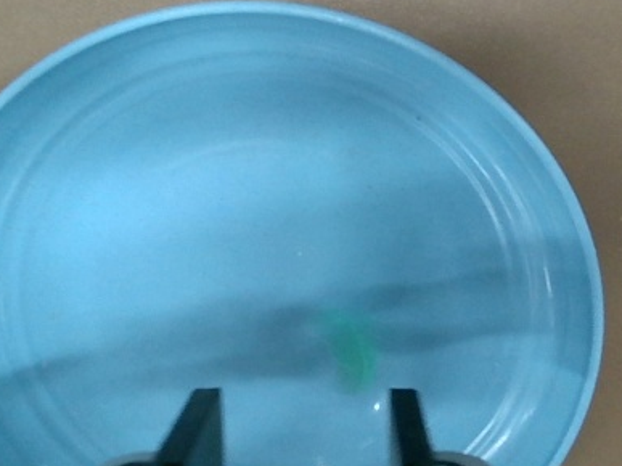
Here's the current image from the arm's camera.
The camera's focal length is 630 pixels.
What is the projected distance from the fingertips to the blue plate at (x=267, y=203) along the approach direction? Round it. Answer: 3 cm
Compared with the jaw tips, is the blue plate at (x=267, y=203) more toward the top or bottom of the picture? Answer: top
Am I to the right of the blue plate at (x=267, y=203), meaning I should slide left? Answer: yes
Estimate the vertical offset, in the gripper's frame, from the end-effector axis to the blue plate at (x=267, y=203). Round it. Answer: up: 6 cm
